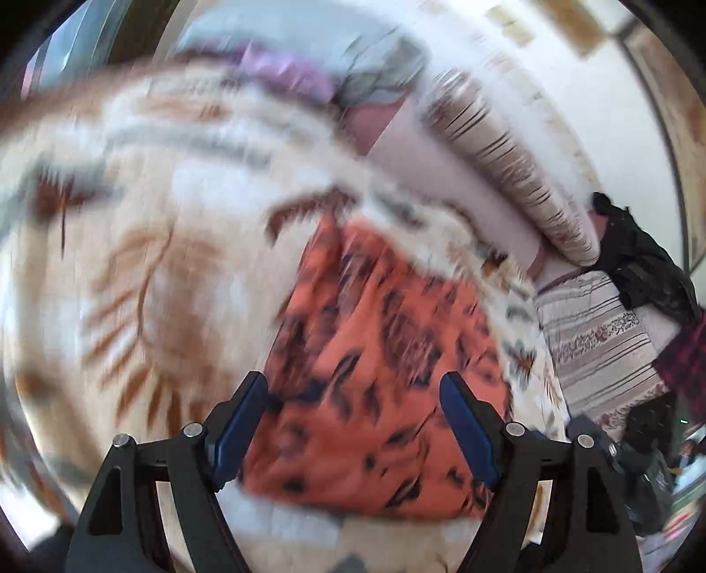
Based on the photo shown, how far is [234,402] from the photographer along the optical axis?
0.08m

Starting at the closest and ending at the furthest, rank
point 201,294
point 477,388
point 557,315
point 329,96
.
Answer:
1. point 201,294
2. point 477,388
3. point 329,96
4. point 557,315

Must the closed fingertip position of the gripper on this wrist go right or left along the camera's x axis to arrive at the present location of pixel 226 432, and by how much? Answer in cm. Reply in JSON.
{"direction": "left", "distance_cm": 3.8}

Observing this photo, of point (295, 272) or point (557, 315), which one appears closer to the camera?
point (295, 272)

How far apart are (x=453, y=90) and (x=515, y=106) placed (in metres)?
0.33

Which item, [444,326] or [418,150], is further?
[418,150]

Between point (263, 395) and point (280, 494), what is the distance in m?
0.07

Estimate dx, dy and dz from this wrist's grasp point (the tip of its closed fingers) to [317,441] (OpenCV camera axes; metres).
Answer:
(-0.019, 0.041, 0.003)

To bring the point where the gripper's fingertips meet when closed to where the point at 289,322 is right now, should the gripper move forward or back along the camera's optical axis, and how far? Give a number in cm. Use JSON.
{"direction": "forward", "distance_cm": 4.4}

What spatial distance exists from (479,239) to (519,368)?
361 mm

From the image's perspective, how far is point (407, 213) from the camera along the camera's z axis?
501 millimetres

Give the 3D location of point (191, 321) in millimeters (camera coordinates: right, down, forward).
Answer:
(-101, 11, 148)

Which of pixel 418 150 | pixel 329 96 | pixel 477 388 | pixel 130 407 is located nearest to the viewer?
pixel 130 407

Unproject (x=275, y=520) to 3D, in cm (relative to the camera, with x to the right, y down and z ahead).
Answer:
(-4.5, 12.7, 11.5)

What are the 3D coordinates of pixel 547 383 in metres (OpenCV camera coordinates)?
(0.471, 0.195, 0.507)

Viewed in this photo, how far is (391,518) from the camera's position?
5.97 inches

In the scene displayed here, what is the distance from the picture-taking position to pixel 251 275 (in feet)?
0.67

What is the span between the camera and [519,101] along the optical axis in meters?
0.57

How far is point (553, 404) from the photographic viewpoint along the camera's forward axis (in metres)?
0.46

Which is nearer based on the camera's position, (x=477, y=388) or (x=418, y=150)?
(x=477, y=388)

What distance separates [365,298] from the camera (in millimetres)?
202

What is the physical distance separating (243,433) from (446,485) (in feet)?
0.50

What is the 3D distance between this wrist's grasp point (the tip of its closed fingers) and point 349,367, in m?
0.03

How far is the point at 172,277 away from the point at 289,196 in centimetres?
18.9

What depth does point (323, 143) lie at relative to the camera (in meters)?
0.47

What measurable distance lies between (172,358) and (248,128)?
0.37 m

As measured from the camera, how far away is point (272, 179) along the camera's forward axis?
0.973 feet
